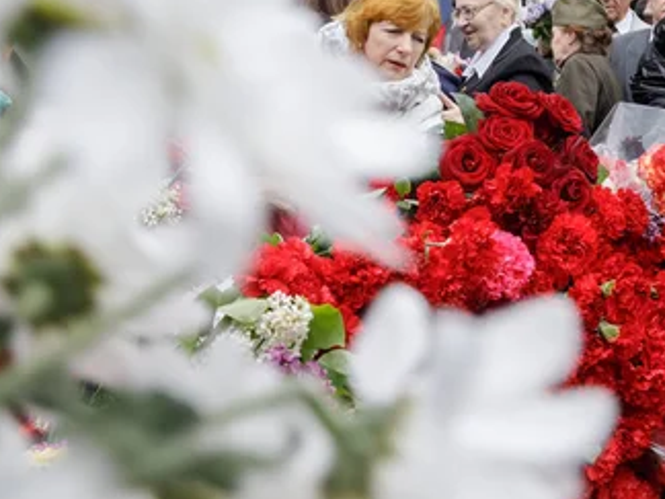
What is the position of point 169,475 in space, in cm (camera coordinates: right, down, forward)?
(-4, 6, 33)

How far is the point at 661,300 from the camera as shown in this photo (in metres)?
2.67

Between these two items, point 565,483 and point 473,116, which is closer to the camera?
point 565,483

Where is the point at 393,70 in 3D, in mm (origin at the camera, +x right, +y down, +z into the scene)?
(179, -529, 3543)

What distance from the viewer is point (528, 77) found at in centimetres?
437

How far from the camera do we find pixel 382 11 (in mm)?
3517

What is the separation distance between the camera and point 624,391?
2.57m

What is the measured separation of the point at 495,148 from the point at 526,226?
0.22 m

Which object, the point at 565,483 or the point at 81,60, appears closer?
the point at 81,60

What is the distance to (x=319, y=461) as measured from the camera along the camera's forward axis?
1.20 ft

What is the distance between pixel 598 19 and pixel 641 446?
120 inches

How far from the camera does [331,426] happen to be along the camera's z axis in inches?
14.1

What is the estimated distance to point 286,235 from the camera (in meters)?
2.75

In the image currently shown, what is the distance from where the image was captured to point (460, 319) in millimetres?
410

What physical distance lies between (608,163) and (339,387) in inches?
54.0

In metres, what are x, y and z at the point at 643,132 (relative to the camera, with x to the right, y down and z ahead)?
(0.85, -0.32, 3.24)

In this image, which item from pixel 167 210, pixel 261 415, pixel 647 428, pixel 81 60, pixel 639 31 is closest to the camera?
pixel 81 60

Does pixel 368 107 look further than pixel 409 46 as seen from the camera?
No

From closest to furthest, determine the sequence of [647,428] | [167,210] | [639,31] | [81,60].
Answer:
[81,60] < [167,210] < [647,428] < [639,31]

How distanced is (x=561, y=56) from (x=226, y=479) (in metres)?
5.22

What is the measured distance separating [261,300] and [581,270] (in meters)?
0.76

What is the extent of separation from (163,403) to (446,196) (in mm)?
2333

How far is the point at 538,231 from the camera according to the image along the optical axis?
8.83 feet
